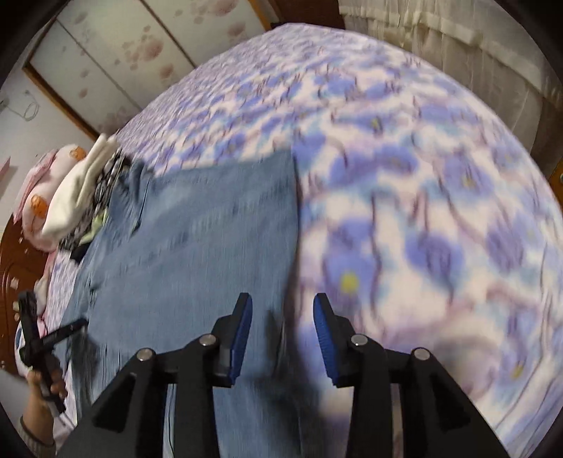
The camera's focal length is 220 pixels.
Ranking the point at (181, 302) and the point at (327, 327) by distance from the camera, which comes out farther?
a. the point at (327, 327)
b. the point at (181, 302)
b
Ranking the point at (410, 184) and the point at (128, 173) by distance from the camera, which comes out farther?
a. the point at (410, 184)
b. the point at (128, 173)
b
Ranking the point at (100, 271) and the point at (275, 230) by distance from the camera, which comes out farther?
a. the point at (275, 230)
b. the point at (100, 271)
b
